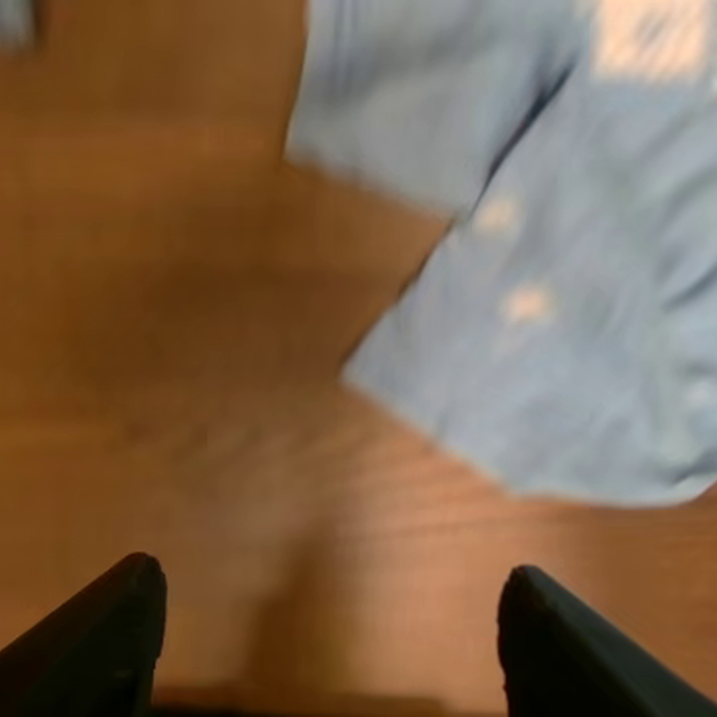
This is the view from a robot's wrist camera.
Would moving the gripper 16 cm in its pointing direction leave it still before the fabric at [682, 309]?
yes

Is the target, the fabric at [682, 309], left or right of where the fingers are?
right

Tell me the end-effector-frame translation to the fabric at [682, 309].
right: 17.4 cm; down: 4.8 cm; forward: 23.3 cm

